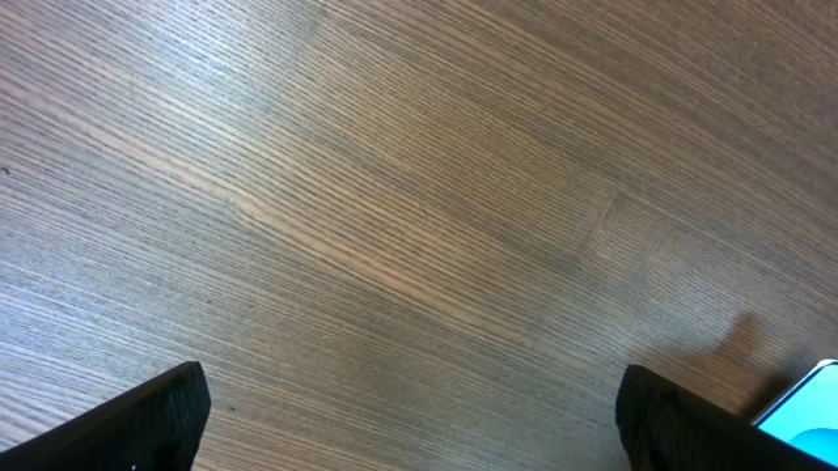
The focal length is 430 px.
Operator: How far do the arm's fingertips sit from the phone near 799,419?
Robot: 27.5 cm
